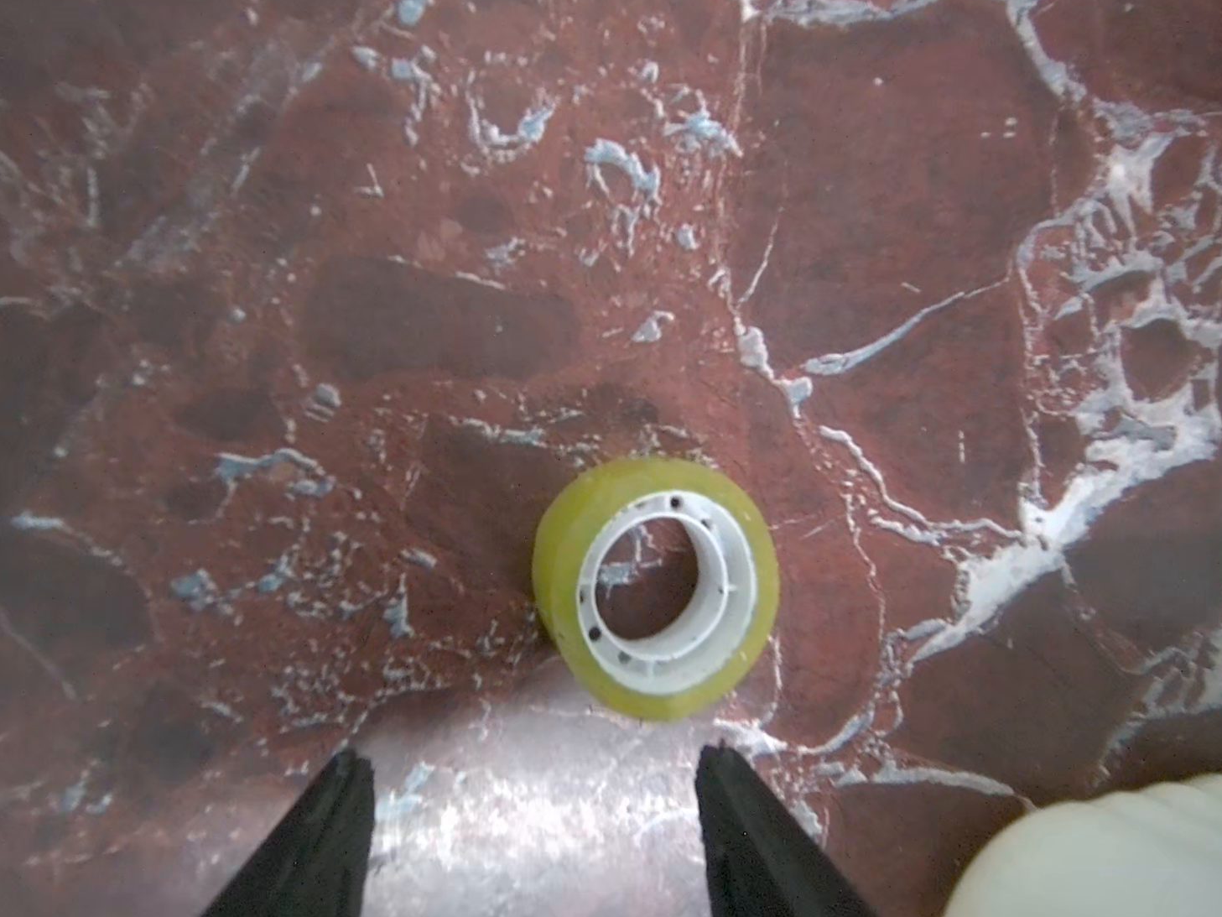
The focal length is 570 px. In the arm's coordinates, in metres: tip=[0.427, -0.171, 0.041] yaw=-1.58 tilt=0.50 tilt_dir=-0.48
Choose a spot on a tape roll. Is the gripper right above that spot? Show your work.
Tape roll: at (661, 677)
Where the gripper would land: (507, 711)
Error right in the picture: about 0.027 m
Error up in the picture: about 0.010 m
Picture right, in the arm's axes = (cos(yaw), sin(yaw)) = (cos(-1.58), sin(-1.58)) = (-0.009, -1.000)
Picture up, in the arm's axes = (-sin(yaw), cos(yaw)) = (1.000, -0.009)
Move = error right * picture right + error up * picture up = 0.027 * (-0.009, -1.000) + 0.010 * (1.000, -0.009) = (0.010, -0.027) m
Target = tip + move = (0.427, -0.171) + (0.010, -0.027) = (0.437, -0.198) m
Length of the move = sqrt(0.010^2 + (-0.027)^2) = 0.029 m
Lined up (within 0.02 m)? 0.029 >= 0.02, so no
